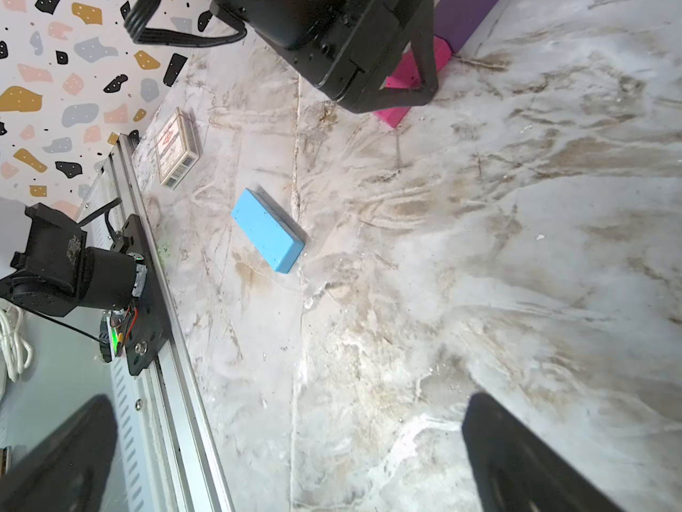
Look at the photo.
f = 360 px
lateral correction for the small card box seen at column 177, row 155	Left
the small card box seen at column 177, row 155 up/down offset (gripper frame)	Down by 5.5 cm
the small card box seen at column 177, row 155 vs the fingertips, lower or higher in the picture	Higher
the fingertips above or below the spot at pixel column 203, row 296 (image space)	Below
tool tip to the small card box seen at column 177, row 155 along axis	35.6 cm
